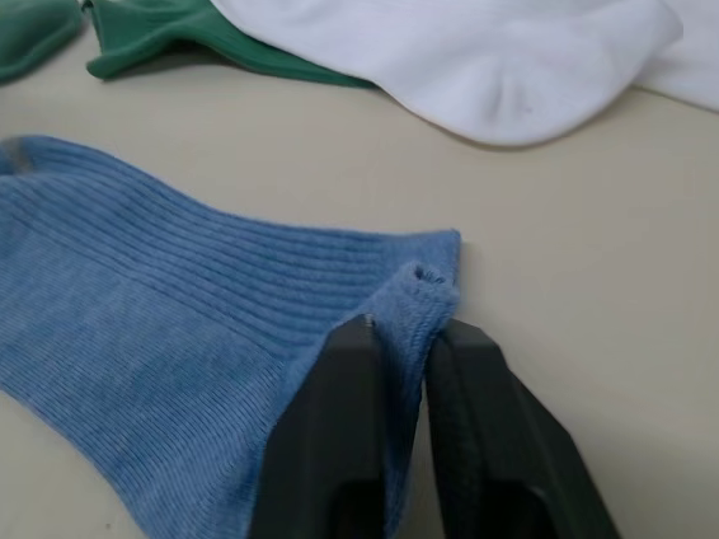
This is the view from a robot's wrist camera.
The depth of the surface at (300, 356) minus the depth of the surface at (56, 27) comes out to -14.2cm.
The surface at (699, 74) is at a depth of 16.0cm.
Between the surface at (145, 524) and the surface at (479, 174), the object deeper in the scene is the surface at (479, 174).
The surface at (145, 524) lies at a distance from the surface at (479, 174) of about 12.3cm.
